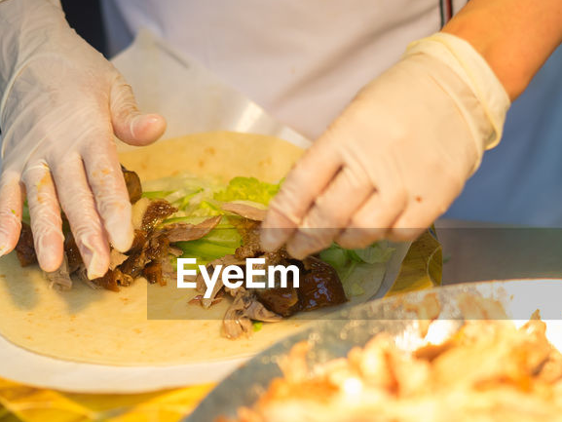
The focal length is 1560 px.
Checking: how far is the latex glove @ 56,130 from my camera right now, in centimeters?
97.9 cm
